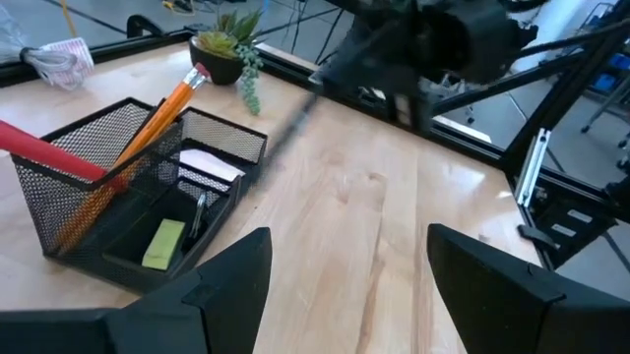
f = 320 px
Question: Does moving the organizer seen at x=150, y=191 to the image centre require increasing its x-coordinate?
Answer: Yes.

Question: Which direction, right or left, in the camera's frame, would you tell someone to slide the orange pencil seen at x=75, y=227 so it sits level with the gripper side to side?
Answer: Right.

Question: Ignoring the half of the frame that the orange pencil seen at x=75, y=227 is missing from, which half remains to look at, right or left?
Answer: Left.

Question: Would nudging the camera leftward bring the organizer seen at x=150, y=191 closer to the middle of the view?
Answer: Yes.

